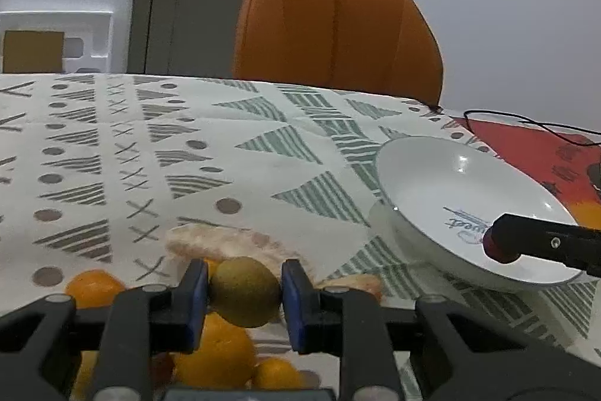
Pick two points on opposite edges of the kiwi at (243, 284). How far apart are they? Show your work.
True size: about 2.3 cm
Opposite edges: (241, 257), (247, 328)
Size in pixels = sqrt((247 - 241)^2 + (328 - 257)^2) = 71 px
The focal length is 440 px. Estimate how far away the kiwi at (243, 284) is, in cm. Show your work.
Distance from the camera = focal length * true size / size in pixels = 440 * 2.3 / 71 = 14.3 cm
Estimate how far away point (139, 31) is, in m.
1.604
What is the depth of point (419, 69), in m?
0.853
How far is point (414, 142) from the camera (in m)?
0.390
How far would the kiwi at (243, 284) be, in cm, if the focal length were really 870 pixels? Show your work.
Distance from the camera = focal length * true size / size in pixels = 870 * 2.3 / 71 = 28.2 cm
